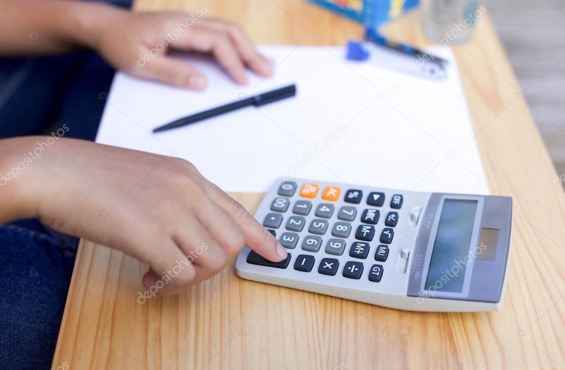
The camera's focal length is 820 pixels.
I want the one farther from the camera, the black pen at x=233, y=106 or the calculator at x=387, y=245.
black pen

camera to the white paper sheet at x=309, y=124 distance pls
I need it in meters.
0.664

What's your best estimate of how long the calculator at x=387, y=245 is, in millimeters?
176

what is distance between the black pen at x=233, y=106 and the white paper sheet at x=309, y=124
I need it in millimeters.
64

